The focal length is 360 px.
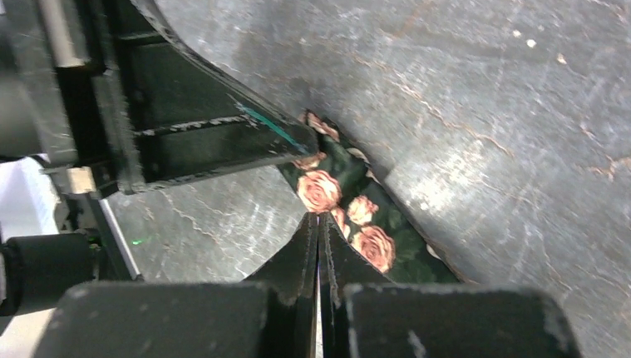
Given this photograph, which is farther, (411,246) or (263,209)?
(263,209)

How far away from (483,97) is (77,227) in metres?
0.379

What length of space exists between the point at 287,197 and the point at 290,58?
0.277ft

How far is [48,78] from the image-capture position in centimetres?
12.3

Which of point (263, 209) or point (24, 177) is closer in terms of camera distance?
point (263, 209)

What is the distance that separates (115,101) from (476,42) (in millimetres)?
152

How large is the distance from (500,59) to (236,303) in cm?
15.8

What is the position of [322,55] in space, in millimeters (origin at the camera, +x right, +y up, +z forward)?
(4, 71, 205)

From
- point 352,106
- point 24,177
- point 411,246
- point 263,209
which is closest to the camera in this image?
point 411,246

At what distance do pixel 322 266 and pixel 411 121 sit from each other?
10.6 centimetres

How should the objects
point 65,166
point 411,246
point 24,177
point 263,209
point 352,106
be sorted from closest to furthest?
point 65,166 → point 411,246 → point 352,106 → point 263,209 → point 24,177

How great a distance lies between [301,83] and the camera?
8.39 inches

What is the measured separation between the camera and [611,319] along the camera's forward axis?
0.125 meters

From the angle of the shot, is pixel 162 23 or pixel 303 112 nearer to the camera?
pixel 162 23

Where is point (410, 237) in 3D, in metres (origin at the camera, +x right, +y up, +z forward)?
(0.043, -0.026, 0.160)

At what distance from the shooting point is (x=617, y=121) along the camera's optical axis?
127 millimetres

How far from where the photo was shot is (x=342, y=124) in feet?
0.639

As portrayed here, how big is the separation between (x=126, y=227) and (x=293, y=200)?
7.60 inches

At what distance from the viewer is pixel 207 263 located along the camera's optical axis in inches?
10.00

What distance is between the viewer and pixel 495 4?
0.501 feet

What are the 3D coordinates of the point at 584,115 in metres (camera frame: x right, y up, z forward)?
(0.102, 0.024, 0.132)

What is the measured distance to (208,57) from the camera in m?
0.266

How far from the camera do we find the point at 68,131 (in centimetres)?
12.7
